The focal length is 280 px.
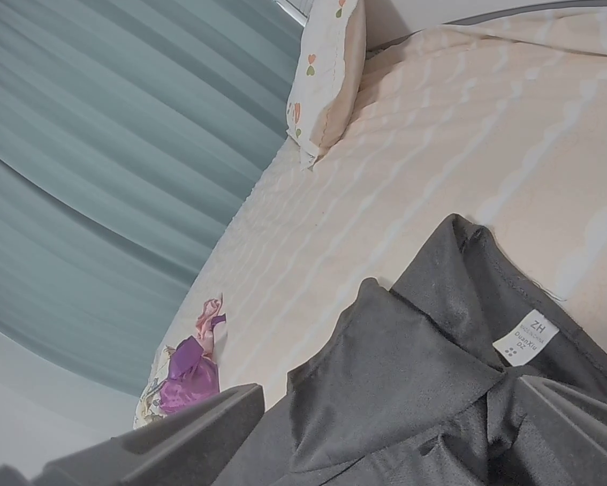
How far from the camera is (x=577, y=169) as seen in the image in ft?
0.388

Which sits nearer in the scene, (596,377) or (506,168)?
(596,377)

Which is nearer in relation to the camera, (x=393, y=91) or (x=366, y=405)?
(x=366, y=405)

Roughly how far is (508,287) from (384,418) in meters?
0.110

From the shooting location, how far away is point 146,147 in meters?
1.445

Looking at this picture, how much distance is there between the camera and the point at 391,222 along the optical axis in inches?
10.53

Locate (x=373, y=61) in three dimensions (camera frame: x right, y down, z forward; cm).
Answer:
(15.2, -45.8, 60.9)

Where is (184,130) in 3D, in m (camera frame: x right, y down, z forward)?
(-0.657, -0.585, 1.432)

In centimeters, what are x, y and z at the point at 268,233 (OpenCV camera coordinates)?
(-7.7, -2.0, 62.8)

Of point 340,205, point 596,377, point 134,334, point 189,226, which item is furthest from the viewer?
point 134,334

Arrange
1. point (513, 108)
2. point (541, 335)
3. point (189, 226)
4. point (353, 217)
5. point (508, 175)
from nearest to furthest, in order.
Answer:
point (541, 335), point (508, 175), point (513, 108), point (353, 217), point (189, 226)

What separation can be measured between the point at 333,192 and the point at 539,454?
0.399 meters

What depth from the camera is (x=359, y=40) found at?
0.474 metres

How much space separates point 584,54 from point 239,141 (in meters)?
1.526

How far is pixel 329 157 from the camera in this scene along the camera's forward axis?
0.514m

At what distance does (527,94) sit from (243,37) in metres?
1.504

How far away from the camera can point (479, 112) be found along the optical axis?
0.231 metres

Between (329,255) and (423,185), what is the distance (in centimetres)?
14.4

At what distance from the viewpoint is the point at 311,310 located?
1.051ft

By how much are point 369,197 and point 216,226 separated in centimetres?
149.2

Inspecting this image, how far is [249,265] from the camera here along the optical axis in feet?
2.132

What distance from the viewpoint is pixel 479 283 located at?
0.145 m

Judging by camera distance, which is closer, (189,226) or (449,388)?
(449,388)
